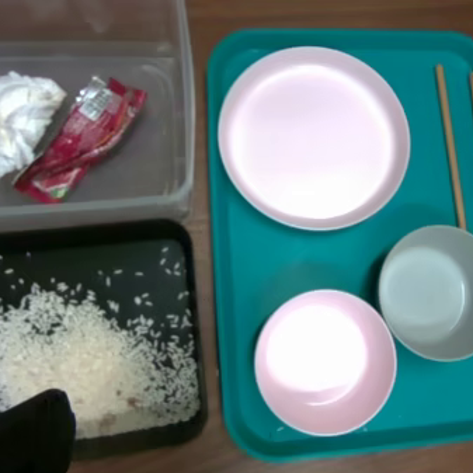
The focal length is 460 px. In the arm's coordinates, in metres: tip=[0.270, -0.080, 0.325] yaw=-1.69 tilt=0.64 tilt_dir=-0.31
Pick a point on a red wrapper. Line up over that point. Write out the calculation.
Red wrapper: at (105, 107)
Where the gripper would land: (239, 351)
Gap right in the picture ≈ -0.130 m
Gap up in the picture ≈ 0.221 m
Picture right, in the arm's axes = (cos(yaw), sin(yaw)) = (cos(-1.69), sin(-1.69)) = (-0.119, -0.993)
Picture up, in the arm's axes = (-sin(yaw), cos(yaw)) = (0.993, -0.119)
Move = gap right × picture right + gap up × picture up = -0.130 × (-0.119, -0.993) + 0.221 × (0.993, -0.119) = (0.235, 0.103) m
Target = tip + move = (0.270, -0.080) + (0.235, 0.103) = (0.505, 0.023) m
Distance to move = √(0.235² + 0.103²) = 0.257 m
Lined up to begin with (within 0.02 m)? 0.257 ≥ 0.02, so no
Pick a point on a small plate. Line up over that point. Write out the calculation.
Small plate: at (312, 128)
Where the gripper would land: (239, 351)
Gap right in the picture ≈ 0.065 m
Gap up in the picture ≈ 0.219 m
Picture right, in the arm's axes = (cos(yaw), sin(yaw)) = (cos(-1.69), sin(-1.69)) = (-0.119, -0.993)
Picture up, in the arm's axes = (-sin(yaw), cos(yaw)) = (0.993, -0.119)
Move = gap right × picture right + gap up × picture up = 0.065 × (-0.119, -0.993) + 0.219 × (0.993, -0.119) = (0.210, -0.091) m
Target = tip + move = (0.270, -0.080) + (0.210, -0.091) = (0.480, -0.171) m
Distance to move = √(0.210² + (-0.091)²) = 0.229 m
Lined up to begin with (within 0.02 m)? 0.229 ≥ 0.02, so no
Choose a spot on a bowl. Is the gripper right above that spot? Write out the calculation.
Bowl: at (324, 352)
Where the gripper would land: (239, 351)
Gap right in the picture ≈ 0.078 m
Gap up in the picture ≈ 0.000 m
Picture right, in the arm's axes = (cos(yaw), sin(yaw)) = (cos(-1.69), sin(-1.69)) = (-0.119, -0.993)
Picture up, in the arm's axes = (-sin(yaw), cos(yaw)) = (0.993, -0.119)
Move = gap right × picture right + gap up × picture up = 0.078 × (-0.119, -0.993) + 0.000 × (0.993, -0.119) = (-0.009, -0.077) m
Target = tip + move = (0.270, -0.080) + (-0.009, -0.077) = (0.261, -0.157) m
Distance to move = √((-0.009)² + (-0.077)²) = 0.078 m
Lined up (within 0.02 m)? 0.078 ≥ 0.02, so no
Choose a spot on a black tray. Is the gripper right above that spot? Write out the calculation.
Black tray: at (77, 254)
Where the gripper would land: (239, 351)
Gap right in the picture ≈ -0.147 m
Gap up in the picture ≈ 0.085 m
Picture right, in the arm's axes = (cos(yaw), sin(yaw)) = (cos(-1.69), sin(-1.69)) = (-0.119, -0.993)
Picture up, in the arm's axes = (-sin(yaw), cos(yaw)) = (0.993, -0.119)
Move = gap right × picture right + gap up × picture up = -0.147 × (-0.119, -0.993) + 0.085 × (0.993, -0.119) = (0.102, 0.136) m
Target = tip + move = (0.270, -0.080) + (0.102, 0.136) = (0.372, 0.056) m
Distance to move = √(0.102² + 0.136²) = 0.170 m
Lined up (within 0.02 m)? 0.170 ≥ 0.02, so no
